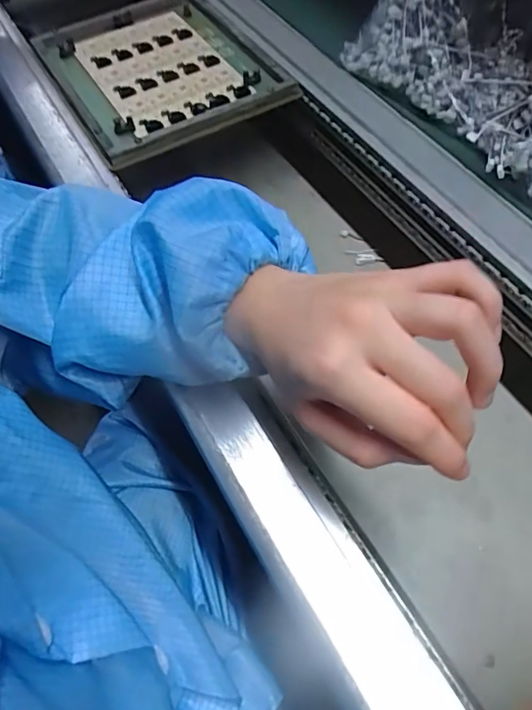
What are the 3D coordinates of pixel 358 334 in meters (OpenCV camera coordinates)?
(0.039, -0.008, 0.214)

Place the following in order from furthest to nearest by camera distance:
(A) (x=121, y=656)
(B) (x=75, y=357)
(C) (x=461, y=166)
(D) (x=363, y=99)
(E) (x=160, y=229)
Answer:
(D) (x=363, y=99)
(C) (x=461, y=166)
(A) (x=121, y=656)
(B) (x=75, y=357)
(E) (x=160, y=229)

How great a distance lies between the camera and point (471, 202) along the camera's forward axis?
422mm

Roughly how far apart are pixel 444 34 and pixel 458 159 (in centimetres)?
11.6

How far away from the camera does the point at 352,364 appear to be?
211 mm

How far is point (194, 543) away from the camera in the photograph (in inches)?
19.78

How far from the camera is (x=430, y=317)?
0.209 meters

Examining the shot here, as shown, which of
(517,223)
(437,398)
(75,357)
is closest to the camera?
(437,398)

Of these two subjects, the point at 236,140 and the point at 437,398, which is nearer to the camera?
the point at 437,398

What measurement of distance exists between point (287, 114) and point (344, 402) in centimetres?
44.5

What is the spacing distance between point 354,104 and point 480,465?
35.9cm

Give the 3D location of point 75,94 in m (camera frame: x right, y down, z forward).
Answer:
(-0.186, -0.255, 0.510)

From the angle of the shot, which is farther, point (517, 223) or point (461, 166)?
point (461, 166)

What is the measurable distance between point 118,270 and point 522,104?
0.363 metres

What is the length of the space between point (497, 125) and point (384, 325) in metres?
0.322

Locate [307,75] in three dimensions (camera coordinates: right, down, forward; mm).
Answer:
(42, -283, 523)

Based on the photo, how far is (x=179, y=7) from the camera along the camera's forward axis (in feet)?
1.959

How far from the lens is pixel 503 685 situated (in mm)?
333

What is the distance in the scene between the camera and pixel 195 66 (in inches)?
21.38

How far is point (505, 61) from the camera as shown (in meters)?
0.441

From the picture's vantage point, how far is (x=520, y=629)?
356 mm

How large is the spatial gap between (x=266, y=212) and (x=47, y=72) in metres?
0.380

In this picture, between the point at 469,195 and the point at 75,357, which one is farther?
the point at 469,195
